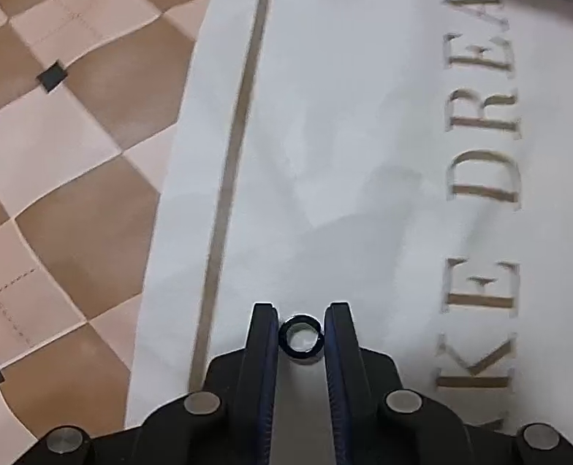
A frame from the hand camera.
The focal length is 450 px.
From where the picture was taken, the point at [145, 97] is about 6.0 inches away.
In this image, the point at [324, 71] is behind the point at [525, 363] by roughly 0.9 inches.
Measured from the camera, the point at [32, 22] is 6.4 inches away.
In camera coordinates, the point at [245, 315] has a depth of 5.4 inches.
